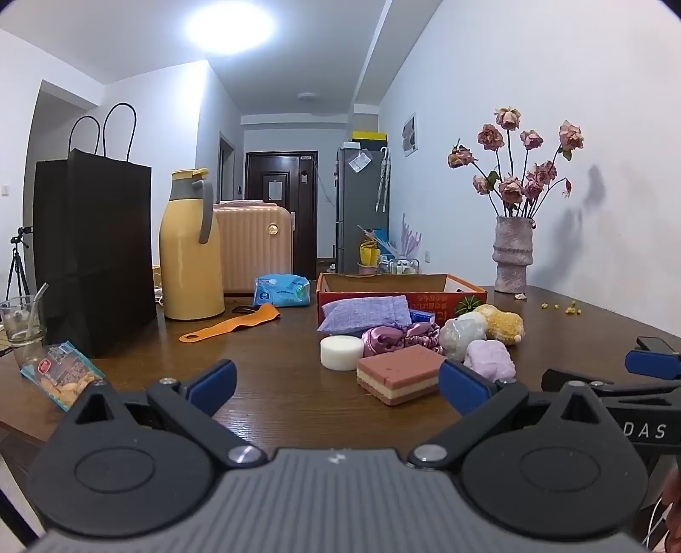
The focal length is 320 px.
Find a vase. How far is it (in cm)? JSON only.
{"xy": [511, 254], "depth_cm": 86.8}
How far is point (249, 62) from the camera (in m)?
2.70
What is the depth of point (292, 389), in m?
0.36
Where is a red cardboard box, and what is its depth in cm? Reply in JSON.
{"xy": [441, 294], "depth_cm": 56.8}
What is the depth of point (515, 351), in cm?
45.7
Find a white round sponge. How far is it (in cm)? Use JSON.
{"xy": [341, 352], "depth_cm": 40.8}
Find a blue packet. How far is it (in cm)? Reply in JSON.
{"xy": [282, 290], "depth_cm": 72.9}
